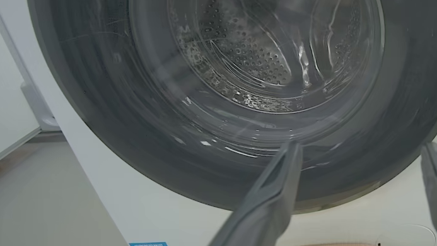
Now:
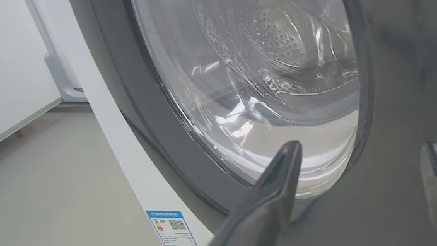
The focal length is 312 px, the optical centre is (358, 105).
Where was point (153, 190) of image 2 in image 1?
[136, 221]
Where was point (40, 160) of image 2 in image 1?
[18, 194]
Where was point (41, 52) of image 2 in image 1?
[18, 82]
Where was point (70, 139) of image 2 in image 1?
[49, 171]
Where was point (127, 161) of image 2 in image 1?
[108, 193]
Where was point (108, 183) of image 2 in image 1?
[89, 215]
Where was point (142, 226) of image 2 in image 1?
out of view
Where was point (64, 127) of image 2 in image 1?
[42, 158]
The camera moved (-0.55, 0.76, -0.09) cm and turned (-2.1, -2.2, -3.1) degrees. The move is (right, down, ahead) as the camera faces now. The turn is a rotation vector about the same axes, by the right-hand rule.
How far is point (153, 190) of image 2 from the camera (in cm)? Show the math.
Same point in image 1: (136, 221)
Lens distortion: small
With the camera's turn undone = (136, 221) rotated by (2.1, 2.2, 3.1) degrees = (151, 194)
Parallax in y = 194 - 190 = 4 px, too small to triangulate
Estimated depth ≈ 50.0 cm
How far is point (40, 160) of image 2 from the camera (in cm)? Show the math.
Same point in image 1: (18, 194)
Lens distortion: too large to triangulate
Estimated depth ≈ 87.4 cm
